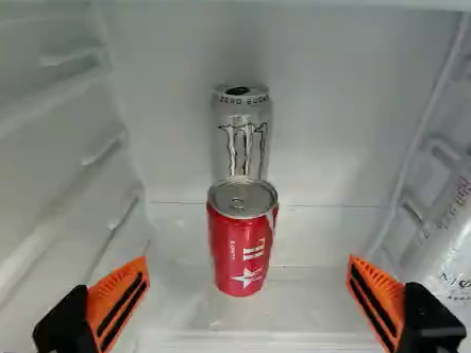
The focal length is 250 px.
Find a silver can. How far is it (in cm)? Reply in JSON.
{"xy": [240, 106], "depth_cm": 23.2}
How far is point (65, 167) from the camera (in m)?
0.220
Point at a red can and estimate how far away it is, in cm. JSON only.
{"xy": [242, 206], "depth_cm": 18.4}
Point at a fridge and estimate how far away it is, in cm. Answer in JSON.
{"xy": [59, 66], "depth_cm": 20.5}
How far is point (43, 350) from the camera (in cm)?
10.1
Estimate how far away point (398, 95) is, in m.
0.287
